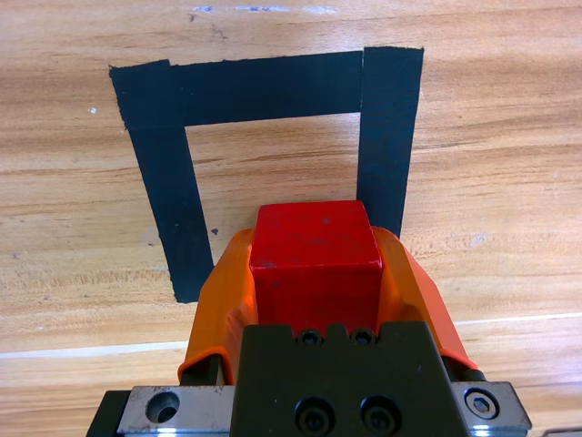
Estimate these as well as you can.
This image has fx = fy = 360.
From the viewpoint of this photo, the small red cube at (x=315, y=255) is 113 millimeters away.
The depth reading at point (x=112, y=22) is 108 millimeters.
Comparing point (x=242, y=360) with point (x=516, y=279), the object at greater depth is point (x=516, y=279).
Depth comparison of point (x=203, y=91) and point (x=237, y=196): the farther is point (x=237, y=196).
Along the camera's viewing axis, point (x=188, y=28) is 110 millimeters out.
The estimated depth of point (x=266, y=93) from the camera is 121 millimeters.
